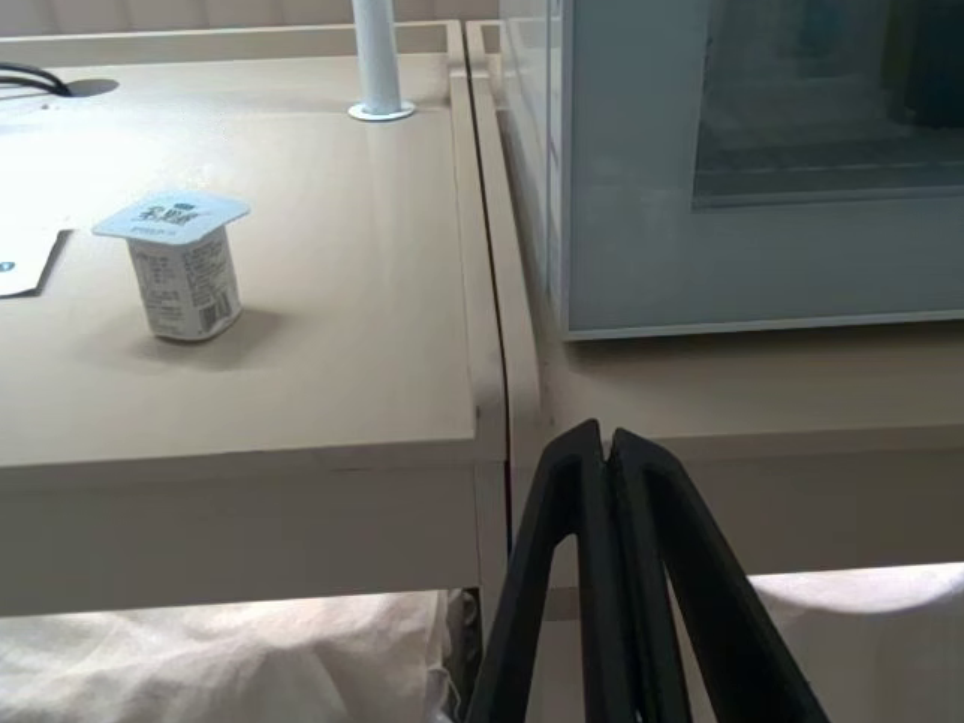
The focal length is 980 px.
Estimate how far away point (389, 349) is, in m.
0.521
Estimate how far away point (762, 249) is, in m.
0.484
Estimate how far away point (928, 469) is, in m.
0.488
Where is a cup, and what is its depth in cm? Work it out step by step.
Location: (180, 267)
Edges: (156, 193), (231, 324)
Apparent size = sqrt((231 - 156)^2 + (324 - 193)^2) = 151 px
Real size ≈ 7.7 cm
Depth = focal length * real size / apparent size = 980 * 7.7 / 151 = 50.0 cm
